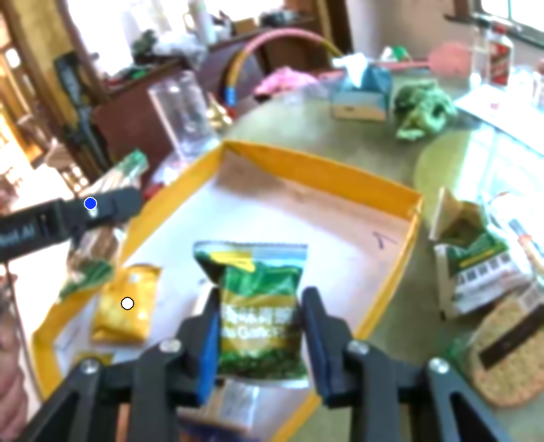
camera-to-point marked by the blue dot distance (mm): 112
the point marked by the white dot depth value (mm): 201
